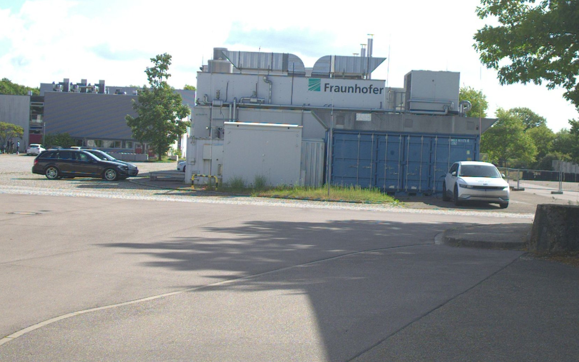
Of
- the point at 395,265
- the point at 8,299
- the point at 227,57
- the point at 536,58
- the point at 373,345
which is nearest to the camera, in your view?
the point at 373,345

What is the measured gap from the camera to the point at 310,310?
39.3ft

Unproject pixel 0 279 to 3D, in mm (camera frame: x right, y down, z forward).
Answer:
(-3290, 1118, 13694)

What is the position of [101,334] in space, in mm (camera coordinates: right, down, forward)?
(-1608, 1302, 10287)

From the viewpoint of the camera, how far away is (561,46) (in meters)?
29.9

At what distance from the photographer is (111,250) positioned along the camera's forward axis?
58.6 ft

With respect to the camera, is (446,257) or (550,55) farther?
(550,55)

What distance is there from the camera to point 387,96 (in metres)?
54.7

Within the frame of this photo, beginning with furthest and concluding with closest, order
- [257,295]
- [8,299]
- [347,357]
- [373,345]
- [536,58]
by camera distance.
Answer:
[536,58]
[257,295]
[8,299]
[373,345]
[347,357]

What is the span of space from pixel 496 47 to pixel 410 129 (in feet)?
59.3

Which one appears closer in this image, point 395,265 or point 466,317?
point 466,317

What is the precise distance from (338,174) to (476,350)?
128 ft

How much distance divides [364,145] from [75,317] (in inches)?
1479

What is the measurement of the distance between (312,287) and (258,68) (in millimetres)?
46899

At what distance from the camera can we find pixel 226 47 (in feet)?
192

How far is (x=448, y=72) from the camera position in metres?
54.3

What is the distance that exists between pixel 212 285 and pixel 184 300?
164 cm

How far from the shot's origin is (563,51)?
32311 millimetres

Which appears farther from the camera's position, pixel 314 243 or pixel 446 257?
pixel 314 243

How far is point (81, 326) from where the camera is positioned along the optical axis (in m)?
10.8

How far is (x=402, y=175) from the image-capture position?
159 feet

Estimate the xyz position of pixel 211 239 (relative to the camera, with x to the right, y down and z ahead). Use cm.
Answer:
(-134, 99, 2060)

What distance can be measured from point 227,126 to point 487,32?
25679mm
